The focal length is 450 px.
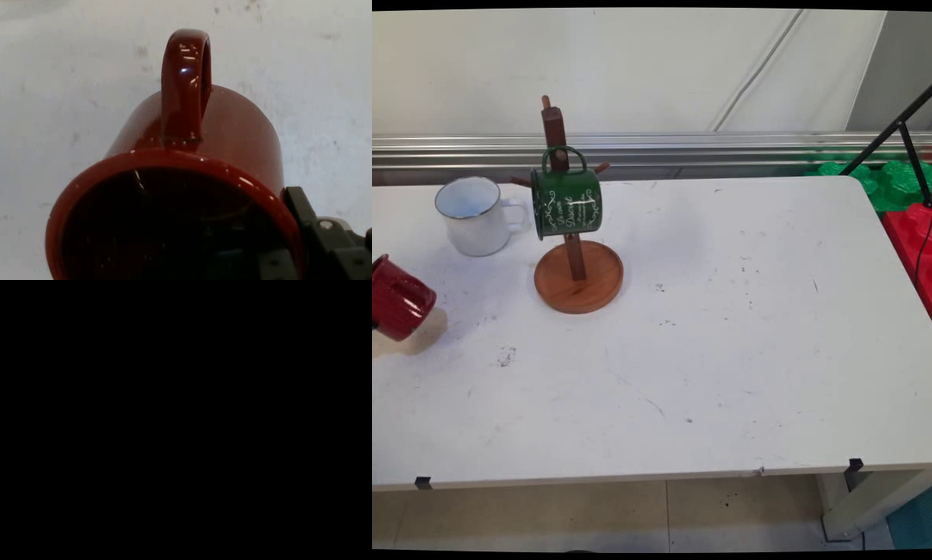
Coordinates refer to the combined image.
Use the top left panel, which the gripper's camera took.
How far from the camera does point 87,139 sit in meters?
0.31

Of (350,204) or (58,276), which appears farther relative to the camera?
(350,204)

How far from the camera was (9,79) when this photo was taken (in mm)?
325

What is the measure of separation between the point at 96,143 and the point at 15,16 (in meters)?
0.12

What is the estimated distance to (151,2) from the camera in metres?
0.33

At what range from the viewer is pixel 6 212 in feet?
0.99

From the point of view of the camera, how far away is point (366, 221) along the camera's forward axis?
0.899 feet

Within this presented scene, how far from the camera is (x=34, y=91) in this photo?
32.0 cm

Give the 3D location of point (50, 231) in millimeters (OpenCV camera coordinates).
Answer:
(-45, 30, 152)

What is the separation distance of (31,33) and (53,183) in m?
0.11

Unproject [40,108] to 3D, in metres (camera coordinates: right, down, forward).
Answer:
(-0.100, -0.021, 0.317)

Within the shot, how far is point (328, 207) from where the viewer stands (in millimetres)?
279

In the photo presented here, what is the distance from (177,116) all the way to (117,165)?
23mm

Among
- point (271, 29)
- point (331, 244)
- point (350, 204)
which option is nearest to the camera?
point (331, 244)

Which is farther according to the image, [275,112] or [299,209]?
[275,112]

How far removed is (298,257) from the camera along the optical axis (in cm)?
13.9

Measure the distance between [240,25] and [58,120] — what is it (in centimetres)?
14.2

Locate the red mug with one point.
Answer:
(186,181)
